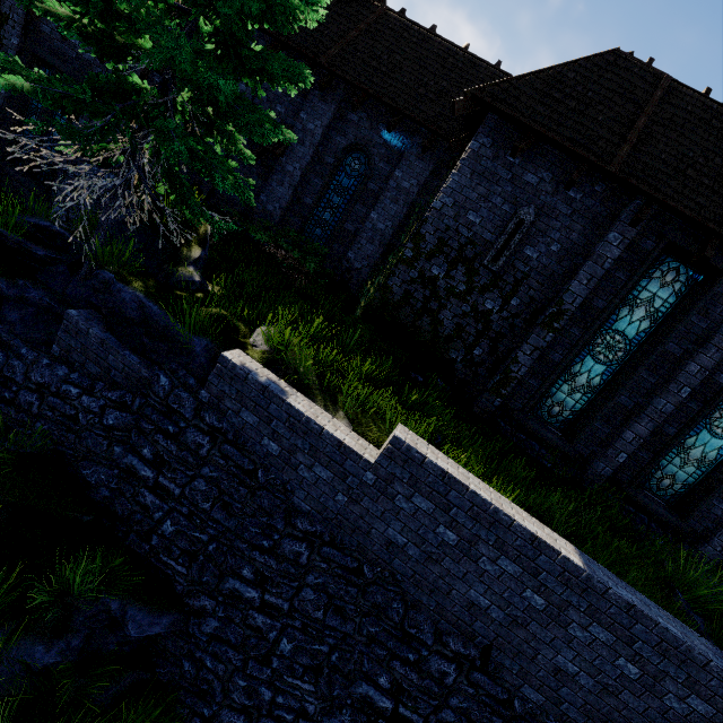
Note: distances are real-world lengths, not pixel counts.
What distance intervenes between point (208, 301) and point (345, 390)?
3683mm

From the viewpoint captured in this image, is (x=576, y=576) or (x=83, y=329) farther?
(x=83, y=329)

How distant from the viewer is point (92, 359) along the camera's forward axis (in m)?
6.54

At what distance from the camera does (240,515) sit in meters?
6.11

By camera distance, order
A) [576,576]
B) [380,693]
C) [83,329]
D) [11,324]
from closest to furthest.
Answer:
[576,576], [380,693], [83,329], [11,324]

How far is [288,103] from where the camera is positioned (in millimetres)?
12438

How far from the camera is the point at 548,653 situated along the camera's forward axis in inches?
209

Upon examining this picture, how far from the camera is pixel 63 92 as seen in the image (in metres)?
5.27

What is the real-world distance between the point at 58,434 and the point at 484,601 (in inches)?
302

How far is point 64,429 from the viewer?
6418mm

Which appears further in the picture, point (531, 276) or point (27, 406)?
point (531, 276)

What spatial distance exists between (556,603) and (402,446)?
3.10m

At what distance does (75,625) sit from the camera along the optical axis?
5328 millimetres

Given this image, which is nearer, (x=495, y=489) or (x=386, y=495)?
(x=386, y=495)

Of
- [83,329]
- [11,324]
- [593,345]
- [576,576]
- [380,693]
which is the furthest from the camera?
[593,345]

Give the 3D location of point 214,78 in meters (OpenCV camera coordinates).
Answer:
(-2.13, -4.09, 5.22)

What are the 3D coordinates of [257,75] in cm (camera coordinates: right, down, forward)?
(-193, -529, 668)

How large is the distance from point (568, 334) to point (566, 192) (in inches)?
128

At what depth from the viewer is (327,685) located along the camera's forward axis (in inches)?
233

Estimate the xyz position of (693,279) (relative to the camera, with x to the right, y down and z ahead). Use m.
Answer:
(7.33, -1.81, 7.99)

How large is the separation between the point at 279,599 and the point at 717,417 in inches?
399

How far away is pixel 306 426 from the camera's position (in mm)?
5699

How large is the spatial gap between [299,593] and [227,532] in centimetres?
156
